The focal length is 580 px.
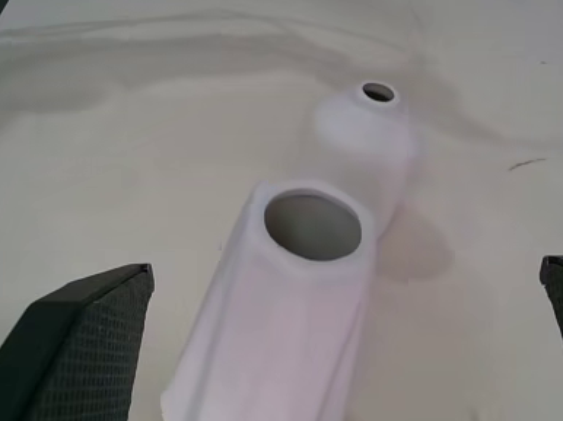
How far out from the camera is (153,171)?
383 millimetres

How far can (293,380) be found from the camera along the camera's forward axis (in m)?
0.187

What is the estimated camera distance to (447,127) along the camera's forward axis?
1.586 feet

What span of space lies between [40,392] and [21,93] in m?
0.394

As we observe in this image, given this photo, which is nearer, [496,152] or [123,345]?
[123,345]

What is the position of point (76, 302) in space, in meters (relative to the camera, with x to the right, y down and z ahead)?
(-0.028, 0.012, 0.079)

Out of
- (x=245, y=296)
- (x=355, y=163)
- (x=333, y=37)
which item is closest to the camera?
(x=245, y=296)

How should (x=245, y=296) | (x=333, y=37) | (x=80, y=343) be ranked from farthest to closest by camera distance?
(x=333, y=37) → (x=245, y=296) → (x=80, y=343)

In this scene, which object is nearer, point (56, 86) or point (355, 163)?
point (355, 163)

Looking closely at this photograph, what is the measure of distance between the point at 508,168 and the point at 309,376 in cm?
33.6

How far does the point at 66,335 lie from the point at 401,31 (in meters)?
0.576

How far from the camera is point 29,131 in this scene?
0.388 m

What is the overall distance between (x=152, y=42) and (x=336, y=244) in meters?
0.351

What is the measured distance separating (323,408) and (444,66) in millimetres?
438

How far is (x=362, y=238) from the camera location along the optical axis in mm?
176

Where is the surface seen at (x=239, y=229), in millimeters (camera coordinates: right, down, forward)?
(-12, 6, 177)

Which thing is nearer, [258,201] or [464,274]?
[258,201]

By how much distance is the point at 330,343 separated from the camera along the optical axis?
18.1cm

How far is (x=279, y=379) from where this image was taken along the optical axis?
0.188m

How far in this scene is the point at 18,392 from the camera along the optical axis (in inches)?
2.48

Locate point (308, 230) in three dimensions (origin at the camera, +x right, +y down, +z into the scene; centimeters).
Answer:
(0.9, 0.7, 19.4)

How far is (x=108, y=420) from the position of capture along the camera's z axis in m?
0.082
